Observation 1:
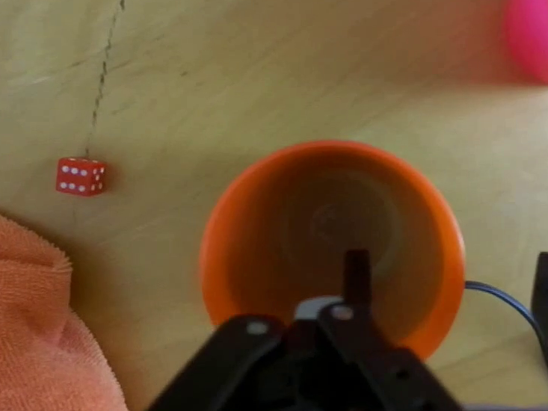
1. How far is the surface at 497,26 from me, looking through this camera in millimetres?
237
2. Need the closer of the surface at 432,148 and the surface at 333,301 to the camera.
surface at 333,301
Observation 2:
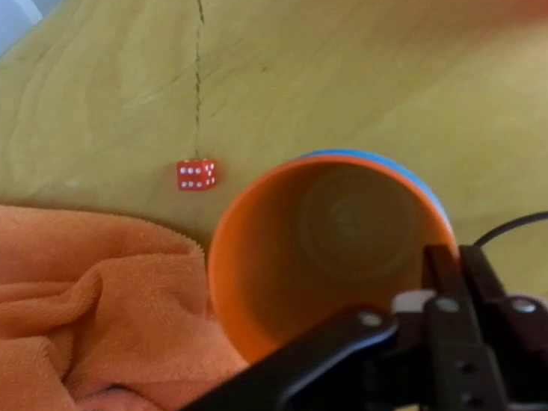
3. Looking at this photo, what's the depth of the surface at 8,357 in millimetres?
269
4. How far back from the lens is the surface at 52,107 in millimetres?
322
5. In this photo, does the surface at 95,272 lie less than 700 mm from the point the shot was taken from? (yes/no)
yes
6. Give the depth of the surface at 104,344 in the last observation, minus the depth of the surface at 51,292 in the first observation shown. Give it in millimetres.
42
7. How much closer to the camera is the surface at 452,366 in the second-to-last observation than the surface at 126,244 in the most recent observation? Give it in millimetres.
54
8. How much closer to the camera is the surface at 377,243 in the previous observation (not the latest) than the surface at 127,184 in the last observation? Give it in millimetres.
78
